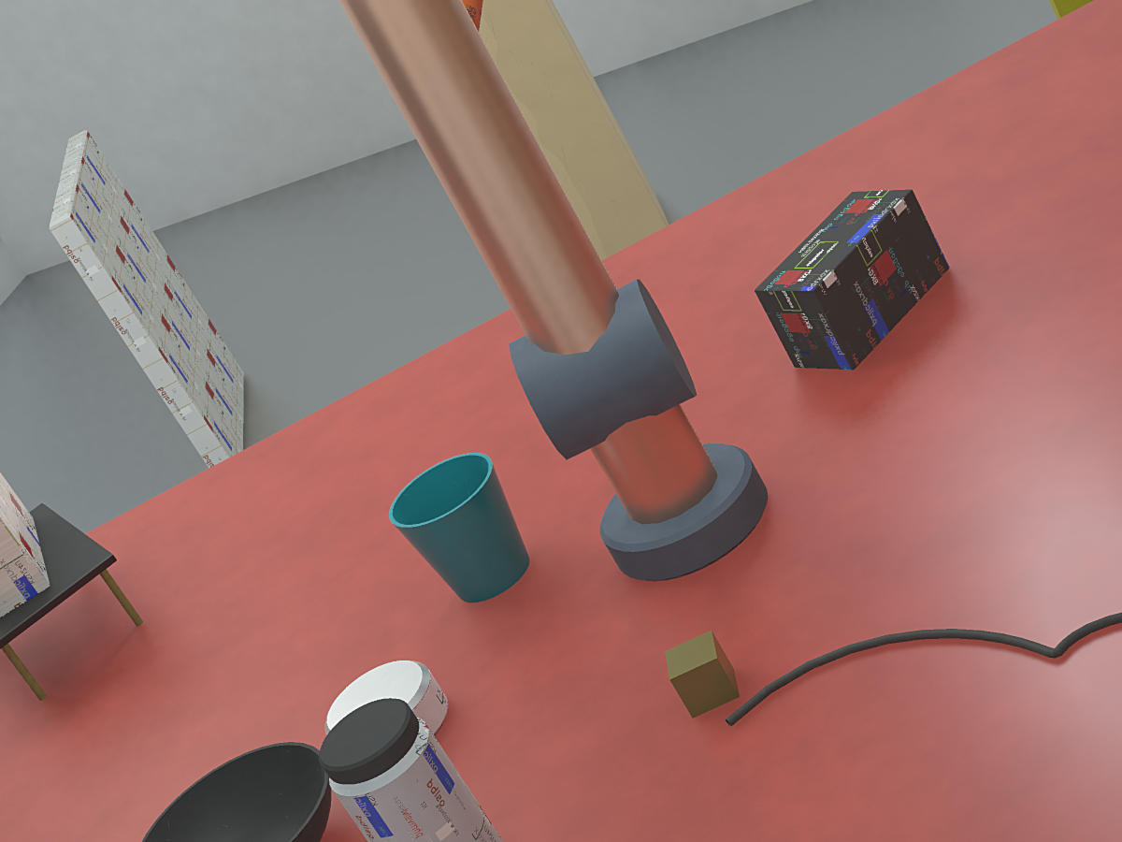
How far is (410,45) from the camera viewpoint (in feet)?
5.164

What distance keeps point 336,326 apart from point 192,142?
3.629ft

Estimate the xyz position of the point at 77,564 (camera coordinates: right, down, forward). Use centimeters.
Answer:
(-41.1, 12.2, 205.0)

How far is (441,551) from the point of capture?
178.9 cm

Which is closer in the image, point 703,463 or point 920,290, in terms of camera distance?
point 703,463

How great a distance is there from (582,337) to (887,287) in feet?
1.046

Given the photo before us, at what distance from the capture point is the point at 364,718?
1.497 meters

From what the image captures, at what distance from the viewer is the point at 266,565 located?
2052 mm

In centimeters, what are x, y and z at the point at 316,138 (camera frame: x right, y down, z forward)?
(-55.7, -64.2, 550.0)

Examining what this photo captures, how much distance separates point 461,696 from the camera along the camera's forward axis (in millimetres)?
1719

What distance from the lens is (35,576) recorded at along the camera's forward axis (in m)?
2.032

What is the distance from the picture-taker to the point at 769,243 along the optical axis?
82.68 inches

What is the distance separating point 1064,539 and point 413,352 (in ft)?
9.680

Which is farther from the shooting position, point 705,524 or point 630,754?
point 705,524

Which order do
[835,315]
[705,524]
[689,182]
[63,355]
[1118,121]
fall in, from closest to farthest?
[705,524] → [835,315] → [1118,121] → [689,182] → [63,355]

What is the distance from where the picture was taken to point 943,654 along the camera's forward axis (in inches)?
58.42

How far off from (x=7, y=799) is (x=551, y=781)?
56.2 centimetres

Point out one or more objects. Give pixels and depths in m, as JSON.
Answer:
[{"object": "cube", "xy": [701, 674], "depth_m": 1.542}]
